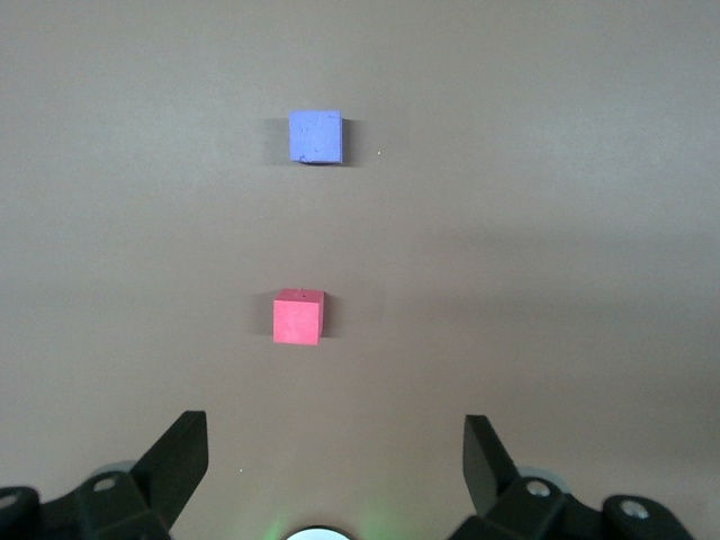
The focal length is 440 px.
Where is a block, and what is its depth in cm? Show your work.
Location: (316, 129)
Opposite edges: (316, 110), (316, 162)
Size in the image = 162 − 110 = 52 px
Real size ≈ 6.0 cm
Depth = focal length × real size / size in the image = 440 × 6.0 / 52 = 50.8 cm
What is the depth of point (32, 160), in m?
0.587
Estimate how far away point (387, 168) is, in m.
0.589
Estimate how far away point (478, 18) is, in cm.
54.7
